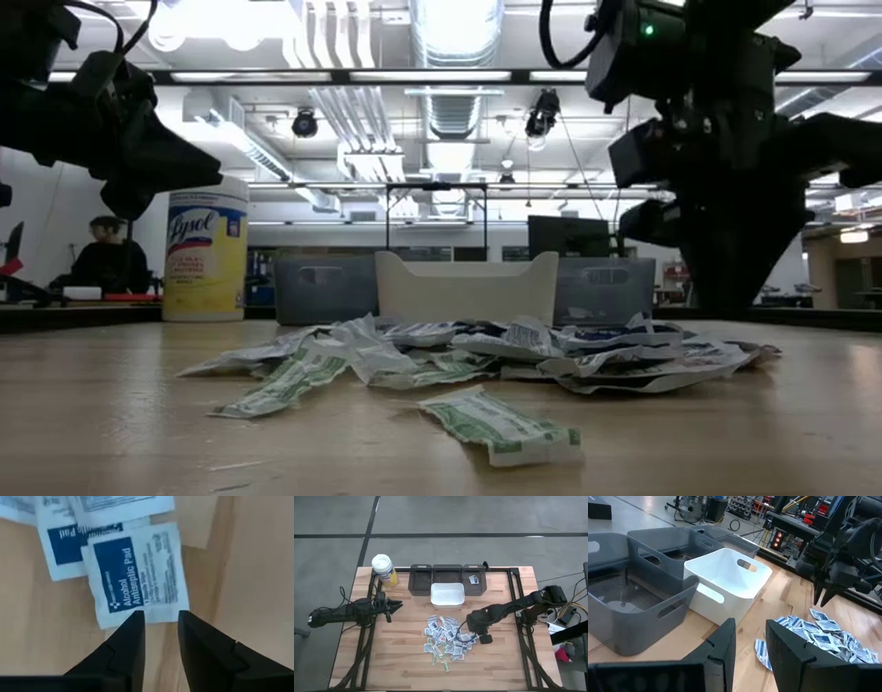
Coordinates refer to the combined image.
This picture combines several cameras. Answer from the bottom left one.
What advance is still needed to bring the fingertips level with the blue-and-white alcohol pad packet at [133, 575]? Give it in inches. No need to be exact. Still 1 inch.
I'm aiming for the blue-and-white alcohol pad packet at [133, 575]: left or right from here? For the blue-and-white alcohol pad packet at [133, 575], it's left.
